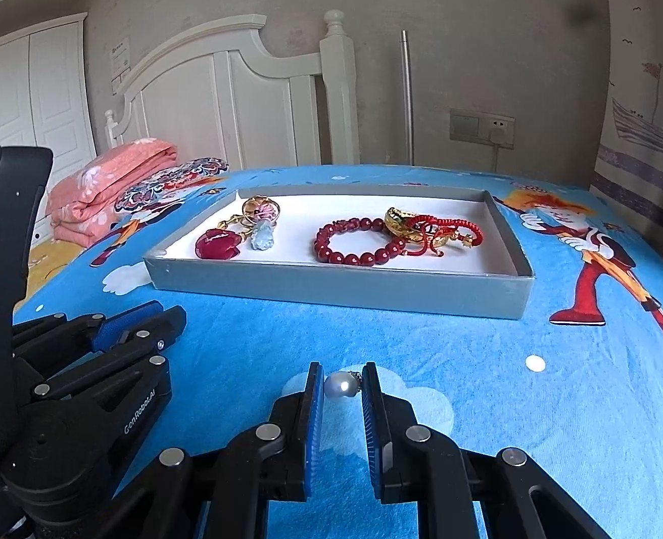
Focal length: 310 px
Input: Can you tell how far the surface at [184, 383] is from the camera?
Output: 15.3cm
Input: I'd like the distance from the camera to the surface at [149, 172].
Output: 106.0cm
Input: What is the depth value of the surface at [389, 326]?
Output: 17.9cm
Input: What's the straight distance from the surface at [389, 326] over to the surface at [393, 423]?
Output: 10.2cm
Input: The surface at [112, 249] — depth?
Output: 35.3cm
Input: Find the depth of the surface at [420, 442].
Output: 6.8cm
